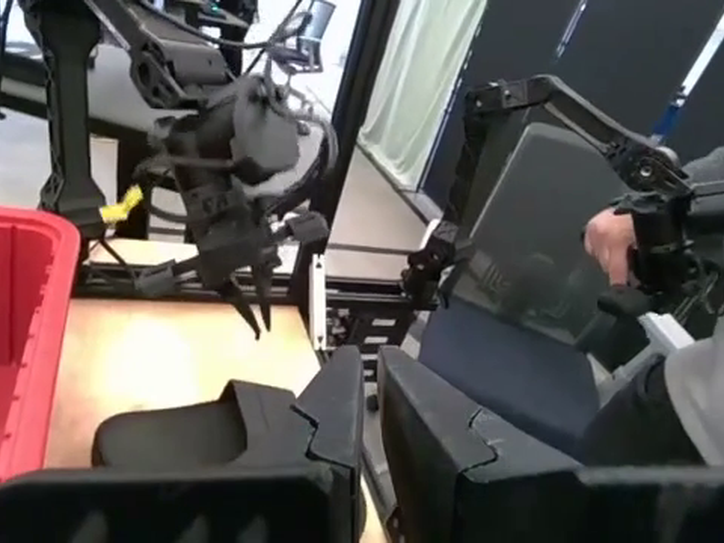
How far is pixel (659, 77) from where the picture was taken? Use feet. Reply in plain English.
The depth is 7.6 feet.

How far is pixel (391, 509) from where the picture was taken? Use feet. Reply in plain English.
The depth is 1.8 feet.

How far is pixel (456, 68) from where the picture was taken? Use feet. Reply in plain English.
The depth is 11.8 feet.

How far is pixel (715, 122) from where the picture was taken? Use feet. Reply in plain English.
The depth is 6.8 feet.

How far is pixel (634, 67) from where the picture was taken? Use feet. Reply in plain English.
The depth is 8.0 feet.

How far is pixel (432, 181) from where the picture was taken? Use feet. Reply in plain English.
The depth is 12.7 feet.

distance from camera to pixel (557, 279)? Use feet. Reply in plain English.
It's 5.2 feet away.

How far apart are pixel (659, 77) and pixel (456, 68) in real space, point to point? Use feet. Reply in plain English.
5.1 feet

